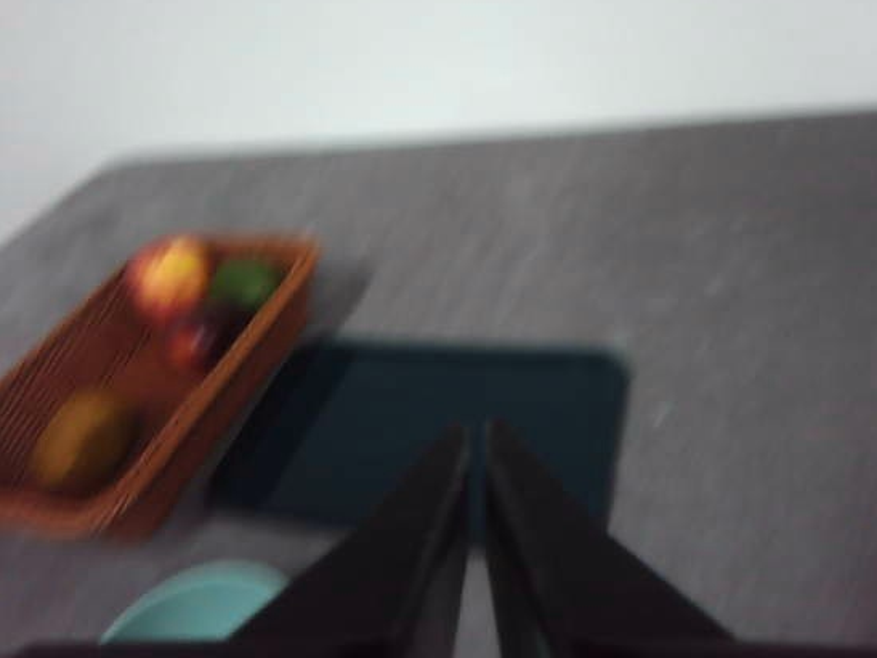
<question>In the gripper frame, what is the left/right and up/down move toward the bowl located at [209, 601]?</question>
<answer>Go 0.138 m to the left and 0.226 m down.</answer>
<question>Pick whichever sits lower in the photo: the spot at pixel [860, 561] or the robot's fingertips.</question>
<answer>The spot at pixel [860, 561] is lower in the photo.</answer>
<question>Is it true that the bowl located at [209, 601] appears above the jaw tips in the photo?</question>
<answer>No.</answer>
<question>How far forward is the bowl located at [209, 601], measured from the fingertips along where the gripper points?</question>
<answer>Approx. 0.188 m.</answer>
